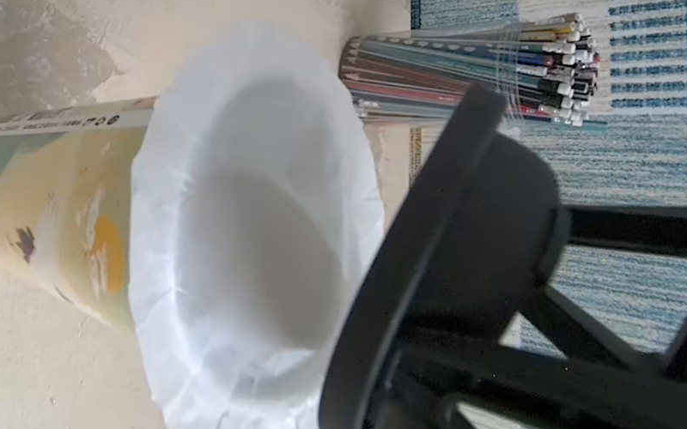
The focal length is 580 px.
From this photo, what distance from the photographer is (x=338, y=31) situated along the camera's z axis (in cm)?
53.5

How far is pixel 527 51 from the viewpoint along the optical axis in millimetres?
501

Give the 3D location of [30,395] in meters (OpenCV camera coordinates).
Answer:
(-0.161, 0.089, 0.285)

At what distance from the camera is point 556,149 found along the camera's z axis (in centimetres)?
71.8

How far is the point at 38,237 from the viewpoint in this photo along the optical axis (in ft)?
0.56

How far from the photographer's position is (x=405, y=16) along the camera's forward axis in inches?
25.90

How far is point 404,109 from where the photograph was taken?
55.4 centimetres

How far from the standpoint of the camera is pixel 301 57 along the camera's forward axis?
0.562 feet

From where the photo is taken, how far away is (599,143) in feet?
2.29

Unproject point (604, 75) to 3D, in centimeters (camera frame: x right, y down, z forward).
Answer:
(26.0, -14.4, 68.9)

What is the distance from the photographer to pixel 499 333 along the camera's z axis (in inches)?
5.74

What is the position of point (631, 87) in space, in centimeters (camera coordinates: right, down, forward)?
(27.9, -12.9, 67.7)
